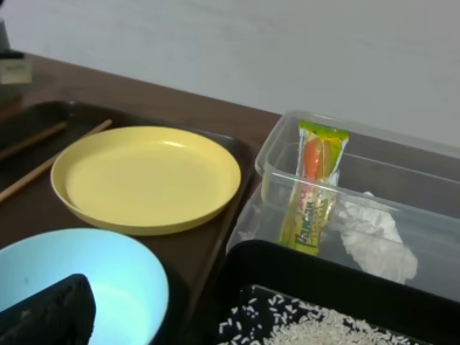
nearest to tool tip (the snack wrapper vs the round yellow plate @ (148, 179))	The snack wrapper
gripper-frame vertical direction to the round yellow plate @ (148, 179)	Down
